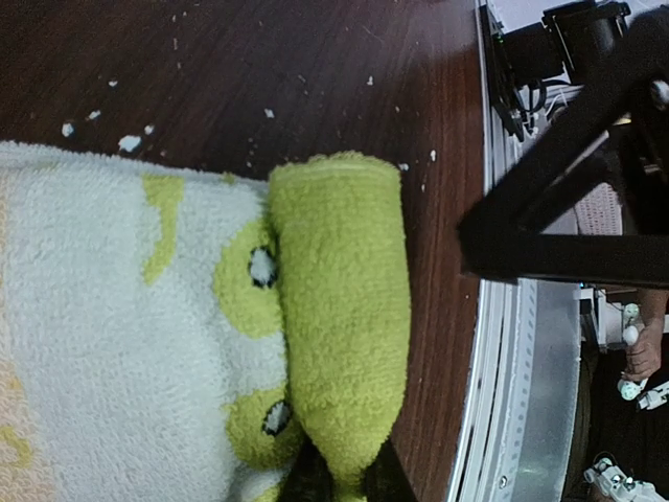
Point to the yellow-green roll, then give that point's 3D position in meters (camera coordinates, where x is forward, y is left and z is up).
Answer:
[339, 314], at (0.071, 0.001, -0.011)

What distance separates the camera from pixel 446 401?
0.159 metres

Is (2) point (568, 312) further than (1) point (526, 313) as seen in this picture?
Yes

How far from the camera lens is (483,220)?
0.290 feet

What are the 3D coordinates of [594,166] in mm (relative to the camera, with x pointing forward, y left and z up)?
(110, -98, 37)

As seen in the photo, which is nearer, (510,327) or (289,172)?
(289,172)

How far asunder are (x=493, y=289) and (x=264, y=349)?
18.5cm

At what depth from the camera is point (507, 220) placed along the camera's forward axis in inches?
3.29

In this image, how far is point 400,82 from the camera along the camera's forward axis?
16.1 centimetres

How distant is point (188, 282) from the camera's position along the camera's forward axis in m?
0.062

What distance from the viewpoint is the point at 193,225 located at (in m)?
0.062

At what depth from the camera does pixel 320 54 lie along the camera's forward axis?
0.390 feet

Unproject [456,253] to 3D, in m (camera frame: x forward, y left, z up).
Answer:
(0.180, -0.060, 0.004)

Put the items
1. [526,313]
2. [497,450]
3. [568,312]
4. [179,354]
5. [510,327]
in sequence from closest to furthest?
[179,354], [497,450], [510,327], [526,313], [568,312]

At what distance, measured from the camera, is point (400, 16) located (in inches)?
6.92

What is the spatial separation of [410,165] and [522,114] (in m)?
0.276

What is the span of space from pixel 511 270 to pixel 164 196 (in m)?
0.081

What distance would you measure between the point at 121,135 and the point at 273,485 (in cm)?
9.2
